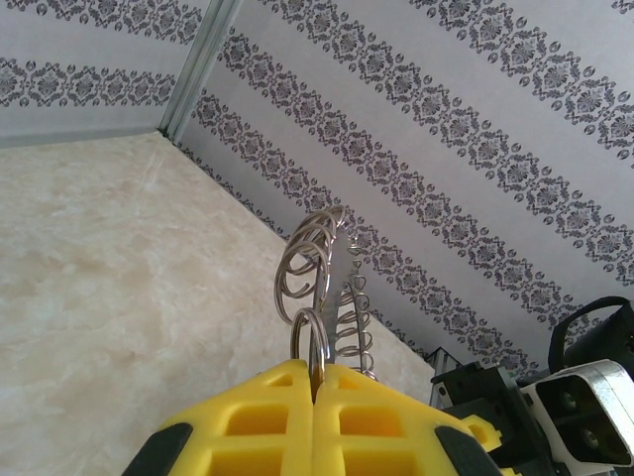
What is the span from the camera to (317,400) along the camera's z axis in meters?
0.072

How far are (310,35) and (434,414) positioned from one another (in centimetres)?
73.5

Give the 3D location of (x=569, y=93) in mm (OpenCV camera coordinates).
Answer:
(382, -218, 569)

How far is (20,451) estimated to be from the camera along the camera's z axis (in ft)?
1.000

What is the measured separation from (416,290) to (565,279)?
24.9 cm

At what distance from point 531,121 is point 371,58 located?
0.276 meters

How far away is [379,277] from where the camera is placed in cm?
77.7

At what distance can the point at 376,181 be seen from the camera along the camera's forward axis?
0.723 m

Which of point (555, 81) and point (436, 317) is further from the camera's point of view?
point (436, 317)

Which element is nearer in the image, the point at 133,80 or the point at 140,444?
the point at 140,444

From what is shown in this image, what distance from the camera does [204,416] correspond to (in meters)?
0.067

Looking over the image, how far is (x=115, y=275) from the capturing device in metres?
0.475

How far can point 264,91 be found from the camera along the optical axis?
0.753 meters

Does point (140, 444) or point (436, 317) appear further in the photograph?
point (436, 317)

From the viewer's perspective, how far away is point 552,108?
1.911ft

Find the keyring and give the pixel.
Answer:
[309,260]

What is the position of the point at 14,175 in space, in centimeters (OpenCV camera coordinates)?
(-38.4, -8.6, 50.0)

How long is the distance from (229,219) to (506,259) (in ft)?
1.612
